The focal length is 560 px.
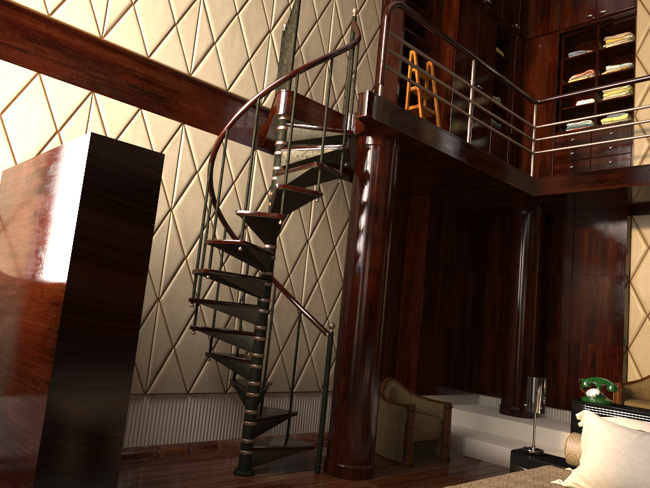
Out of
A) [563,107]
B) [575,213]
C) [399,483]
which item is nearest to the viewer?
[399,483]

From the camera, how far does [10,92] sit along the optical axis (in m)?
3.03

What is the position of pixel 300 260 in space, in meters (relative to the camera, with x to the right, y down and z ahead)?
(-0.19, 0.13, 4.43)

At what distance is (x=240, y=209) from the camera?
404 centimetres

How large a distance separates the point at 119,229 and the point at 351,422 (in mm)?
2006

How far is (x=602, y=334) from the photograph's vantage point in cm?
493

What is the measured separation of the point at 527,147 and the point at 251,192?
10.8 ft

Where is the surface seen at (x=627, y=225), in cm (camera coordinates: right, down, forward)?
(266, -16, 495)

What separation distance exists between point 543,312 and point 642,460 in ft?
11.2

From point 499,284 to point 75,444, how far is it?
457 centimetres

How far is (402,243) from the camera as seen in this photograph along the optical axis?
17.4ft

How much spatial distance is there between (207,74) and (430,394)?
3337 mm

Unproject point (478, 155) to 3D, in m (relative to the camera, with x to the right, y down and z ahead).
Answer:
(1.18, -0.67, 4.32)

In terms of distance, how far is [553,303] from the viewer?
17.4 ft

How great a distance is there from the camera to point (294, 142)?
364cm

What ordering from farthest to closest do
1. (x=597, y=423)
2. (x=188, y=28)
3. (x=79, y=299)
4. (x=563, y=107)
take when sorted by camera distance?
(x=563, y=107), (x=188, y=28), (x=597, y=423), (x=79, y=299)

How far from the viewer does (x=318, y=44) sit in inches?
182

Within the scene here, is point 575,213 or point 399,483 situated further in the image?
point 575,213

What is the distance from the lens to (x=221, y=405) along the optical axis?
12.8ft

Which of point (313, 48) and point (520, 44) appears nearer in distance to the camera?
point (313, 48)

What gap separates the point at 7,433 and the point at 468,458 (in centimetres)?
335

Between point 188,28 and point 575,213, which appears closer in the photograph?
point 188,28

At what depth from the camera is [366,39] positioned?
16.5 ft
